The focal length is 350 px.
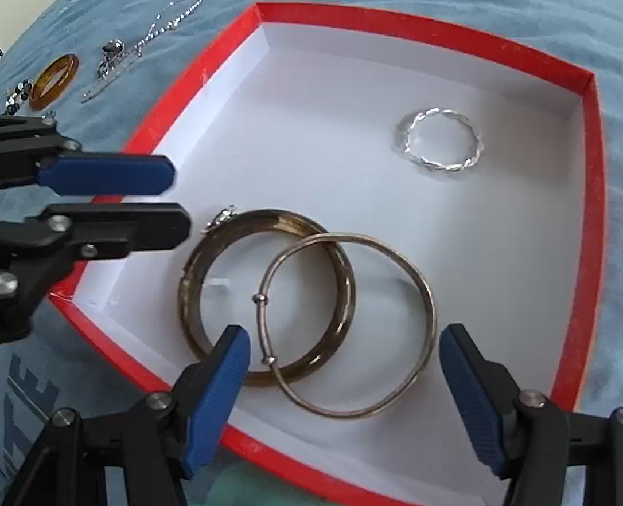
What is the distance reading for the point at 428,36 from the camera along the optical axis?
6.12 inches

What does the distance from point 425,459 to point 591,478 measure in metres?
0.067

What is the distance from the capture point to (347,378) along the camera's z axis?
0.127m

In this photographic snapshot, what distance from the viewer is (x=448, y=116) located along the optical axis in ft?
0.538

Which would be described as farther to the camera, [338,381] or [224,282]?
[224,282]

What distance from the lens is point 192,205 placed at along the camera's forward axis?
171 millimetres

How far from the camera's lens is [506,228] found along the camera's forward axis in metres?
0.136

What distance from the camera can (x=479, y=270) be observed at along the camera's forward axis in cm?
13.3

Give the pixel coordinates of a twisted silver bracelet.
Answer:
(440,140)

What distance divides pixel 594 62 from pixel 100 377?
0.363 m

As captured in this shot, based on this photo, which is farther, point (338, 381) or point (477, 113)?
point (477, 113)

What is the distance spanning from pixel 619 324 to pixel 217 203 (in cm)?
19.4

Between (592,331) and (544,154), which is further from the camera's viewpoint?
(544,154)

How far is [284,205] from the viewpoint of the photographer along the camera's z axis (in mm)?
162

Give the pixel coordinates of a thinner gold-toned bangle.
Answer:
(433,319)

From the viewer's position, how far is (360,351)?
0.130 metres

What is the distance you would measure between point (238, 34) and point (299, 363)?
185 mm

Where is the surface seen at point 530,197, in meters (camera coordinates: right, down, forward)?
(0.100, -0.025, 0.138)

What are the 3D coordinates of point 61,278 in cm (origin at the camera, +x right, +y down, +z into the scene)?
(-7.6, 0.8, 8.7)
